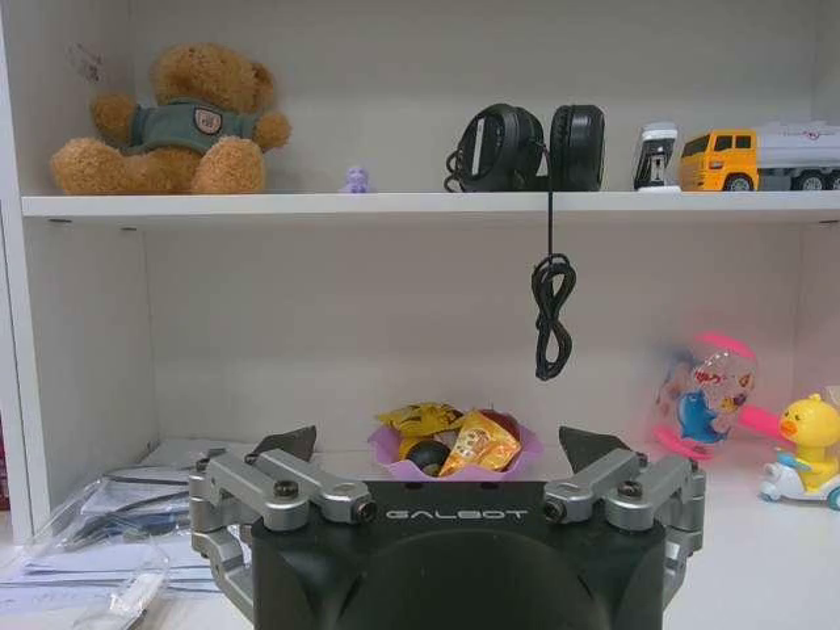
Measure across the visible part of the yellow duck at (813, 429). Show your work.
Physical size ~ 8.8 cm
Opposite edges: (801, 400), (833, 476)
Size in the image = sqrt((833 - 801)**2 + (476 - 400)**2) = 82 px
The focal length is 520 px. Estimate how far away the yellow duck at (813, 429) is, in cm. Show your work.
Depth = focal length * physical size / size in the image = 520 * 8.8 / 82 = 55.8 cm
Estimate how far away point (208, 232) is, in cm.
71.9
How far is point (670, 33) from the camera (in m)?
0.71
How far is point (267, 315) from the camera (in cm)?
73.7
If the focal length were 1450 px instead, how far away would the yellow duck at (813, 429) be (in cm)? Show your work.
Depth = focal length * physical size / size in the image = 1450 * 8.8 / 82 = 155.6 cm
